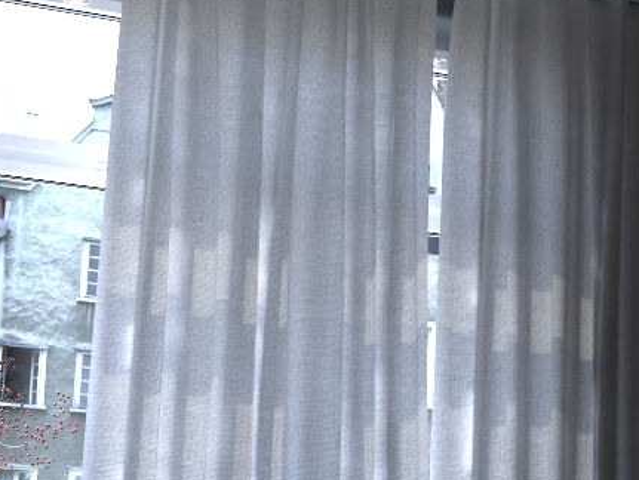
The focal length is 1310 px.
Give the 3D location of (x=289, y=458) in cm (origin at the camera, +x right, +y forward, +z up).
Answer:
(-7, 315, -52)

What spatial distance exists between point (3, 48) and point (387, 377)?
4.34 feet

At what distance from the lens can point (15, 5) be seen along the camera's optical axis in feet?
11.4

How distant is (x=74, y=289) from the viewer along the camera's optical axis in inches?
134

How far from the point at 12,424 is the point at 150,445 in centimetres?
50

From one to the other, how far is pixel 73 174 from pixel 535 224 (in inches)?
47.6

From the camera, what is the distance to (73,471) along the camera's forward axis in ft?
10.9

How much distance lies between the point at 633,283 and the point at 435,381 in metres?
0.65

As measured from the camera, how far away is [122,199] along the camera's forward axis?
3.09 m

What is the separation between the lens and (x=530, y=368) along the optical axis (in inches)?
135

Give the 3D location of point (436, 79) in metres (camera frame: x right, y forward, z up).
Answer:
(0.34, 3.96, 0.47)

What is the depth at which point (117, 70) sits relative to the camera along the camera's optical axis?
3162mm

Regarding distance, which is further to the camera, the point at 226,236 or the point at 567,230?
the point at 567,230

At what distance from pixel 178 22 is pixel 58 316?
2.67ft

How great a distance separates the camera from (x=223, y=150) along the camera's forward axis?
10.6 ft

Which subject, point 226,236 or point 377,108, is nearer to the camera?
point 226,236

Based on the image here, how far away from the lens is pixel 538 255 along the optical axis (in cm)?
348

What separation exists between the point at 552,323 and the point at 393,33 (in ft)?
2.80

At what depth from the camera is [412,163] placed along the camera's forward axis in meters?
3.38

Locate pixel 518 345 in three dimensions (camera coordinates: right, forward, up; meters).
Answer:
(0.51, 3.46, -0.27)
